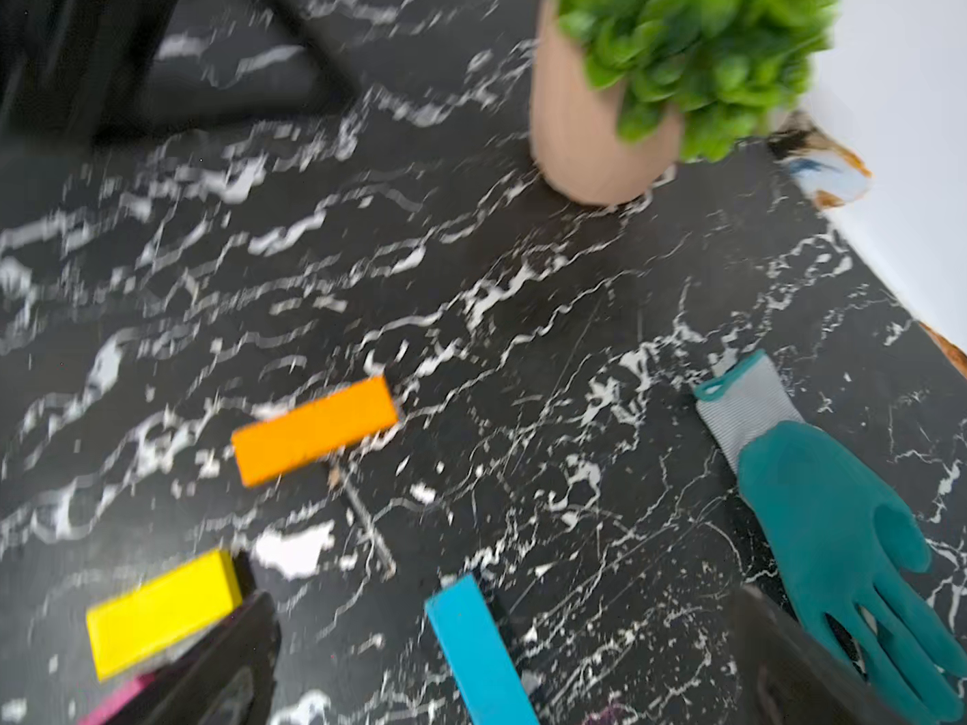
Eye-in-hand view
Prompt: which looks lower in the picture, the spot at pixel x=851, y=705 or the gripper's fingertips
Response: The spot at pixel x=851, y=705.

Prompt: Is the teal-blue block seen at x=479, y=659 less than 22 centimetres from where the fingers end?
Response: Yes.

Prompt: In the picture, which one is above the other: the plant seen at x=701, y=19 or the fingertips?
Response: The plant seen at x=701, y=19.

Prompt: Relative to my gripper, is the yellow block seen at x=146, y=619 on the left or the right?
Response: Left.

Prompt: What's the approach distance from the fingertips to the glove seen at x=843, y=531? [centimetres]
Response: Approx. 15.2 centimetres.

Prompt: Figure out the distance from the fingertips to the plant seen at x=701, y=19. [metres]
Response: Approx. 0.235 metres.

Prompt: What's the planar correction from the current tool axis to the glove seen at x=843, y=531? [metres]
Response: Right by 0.211 metres, then down by 0.135 metres.

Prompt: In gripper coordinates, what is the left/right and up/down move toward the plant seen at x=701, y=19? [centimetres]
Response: Right by 8.4 centimetres, then up by 12.1 centimetres.

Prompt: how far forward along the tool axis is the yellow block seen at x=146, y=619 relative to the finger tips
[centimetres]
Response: Approx. 8.1 centimetres.

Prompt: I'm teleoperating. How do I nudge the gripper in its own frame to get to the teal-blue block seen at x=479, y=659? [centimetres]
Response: Left by 1.6 centimetres, then down by 15.4 centimetres, then forward by 8.6 centimetres.

